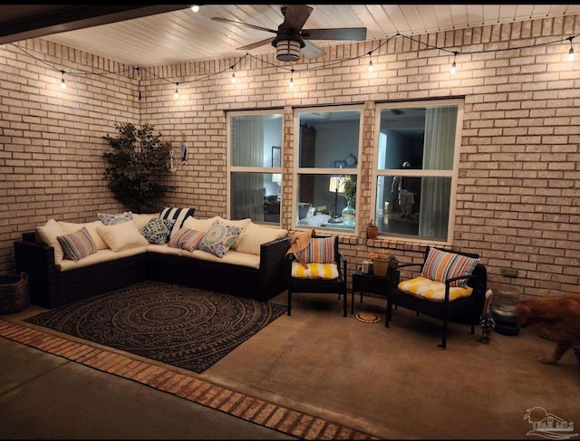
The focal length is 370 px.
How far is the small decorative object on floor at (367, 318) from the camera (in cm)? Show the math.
Edge pixels: (355, 316), (380, 319)
Physical size ≈ 26.1 cm
Size in pixels = sqrt((380 - 355)^2 + (319 - 316)^2) = 25 px
Depth = focal length * physical size / size in pixels = 370 * 26.1 / 25 = 386.3 cm
